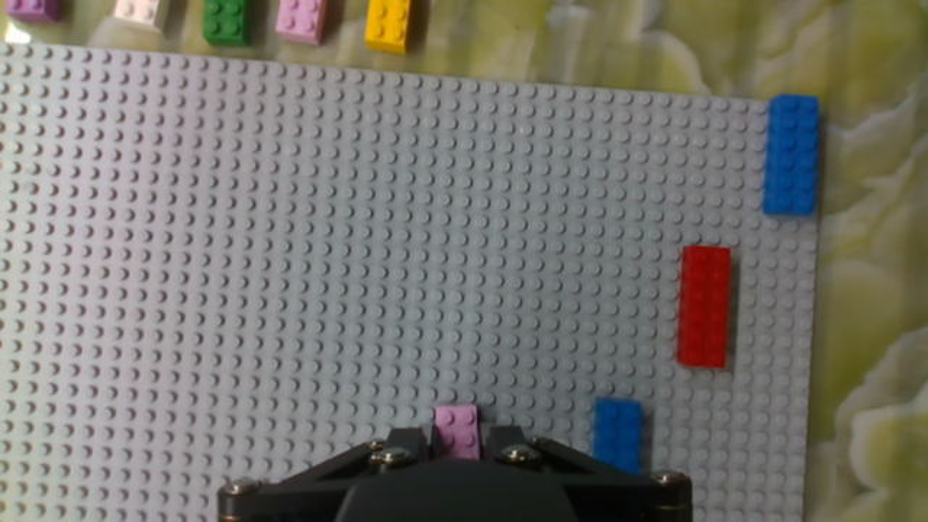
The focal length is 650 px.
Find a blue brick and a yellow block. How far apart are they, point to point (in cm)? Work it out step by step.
Blue brick: pixel (790, 181), depth ≈ 25.9 cm
Yellow block: pixel (395, 28), depth ≈ 26.0 cm
Difference in the image plane ≈ 16.7 cm
Depth difference = 26.0 - 25.9 = 0.1 cm
Straight-line distance = sqrt(difference in the image plane^2 + depth difference^2) = sqrt(16.7^2 + 0.1^2) = 16.7 cm
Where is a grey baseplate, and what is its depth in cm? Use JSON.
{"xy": [324, 251], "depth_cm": 26.4}
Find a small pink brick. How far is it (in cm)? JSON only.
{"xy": [305, 28], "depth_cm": 25.9}
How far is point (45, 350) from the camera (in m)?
0.261
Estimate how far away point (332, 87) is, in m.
0.268
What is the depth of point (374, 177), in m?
0.266
